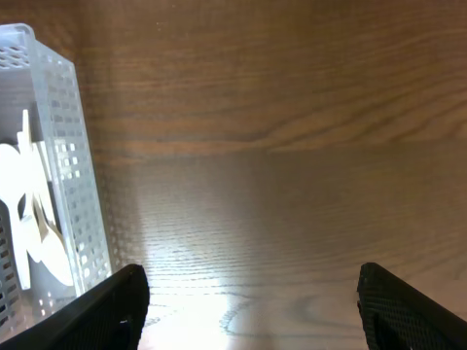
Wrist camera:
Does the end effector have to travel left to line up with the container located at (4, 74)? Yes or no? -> yes
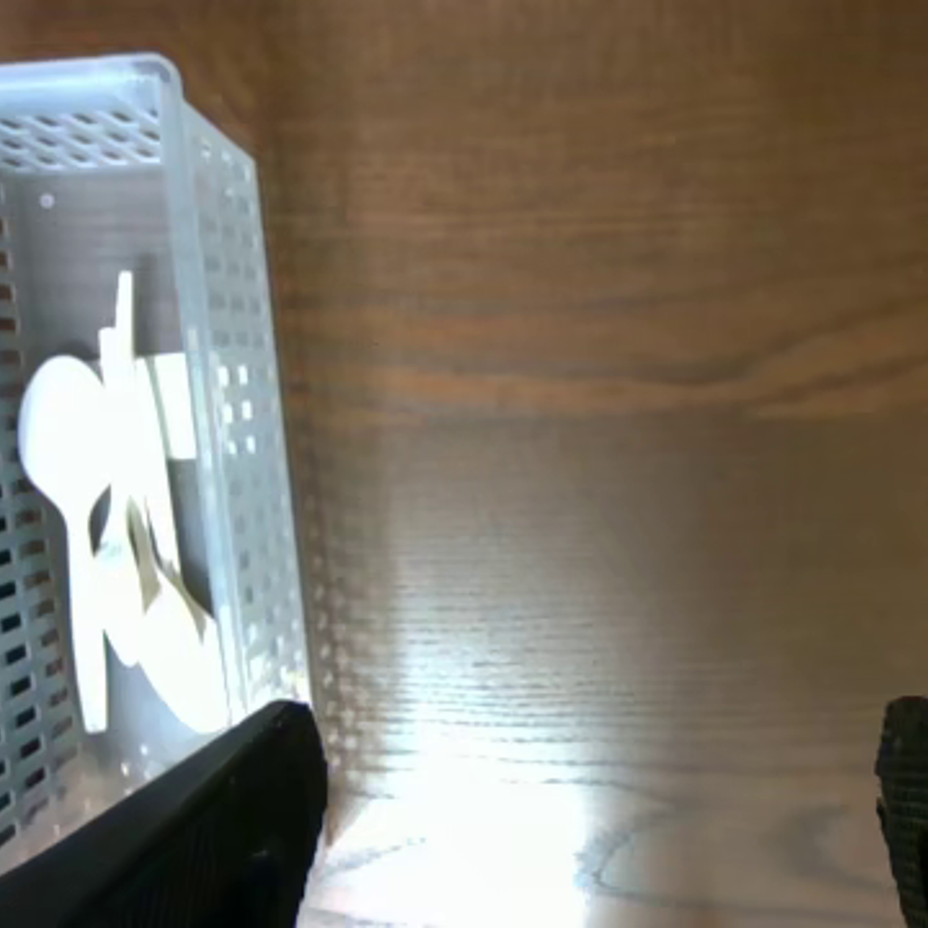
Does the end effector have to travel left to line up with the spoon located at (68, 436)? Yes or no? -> yes
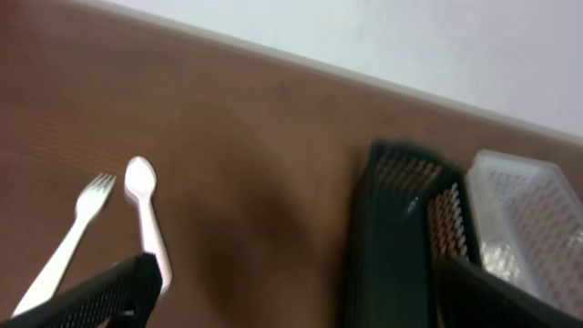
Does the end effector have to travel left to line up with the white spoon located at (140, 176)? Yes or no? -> yes
